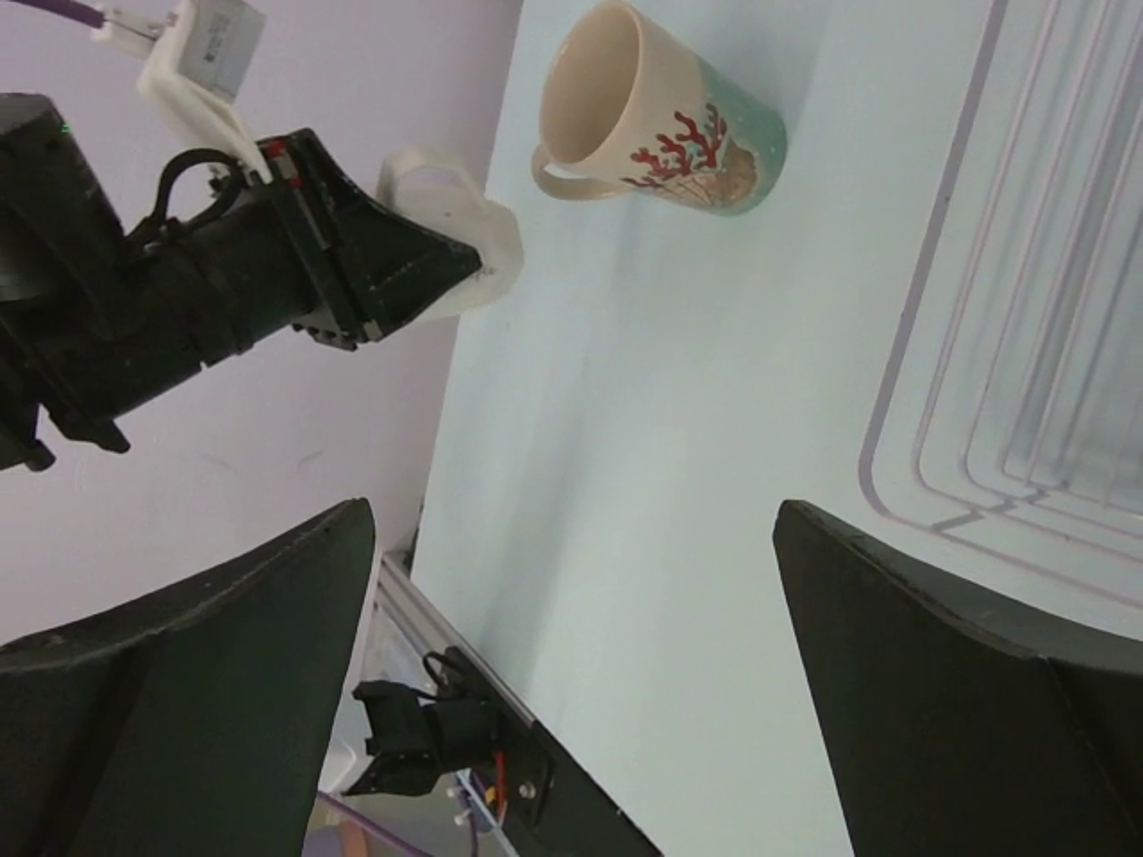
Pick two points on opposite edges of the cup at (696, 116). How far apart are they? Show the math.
Real size ≈ 15.5 cm
Edges: (543, 92), (785, 130)
Size in the image = sqrt((785 - 543)^2 + (130 - 92)^2) = 245 px
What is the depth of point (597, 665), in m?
0.557
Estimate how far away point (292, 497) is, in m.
0.812
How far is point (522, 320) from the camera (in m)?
0.681
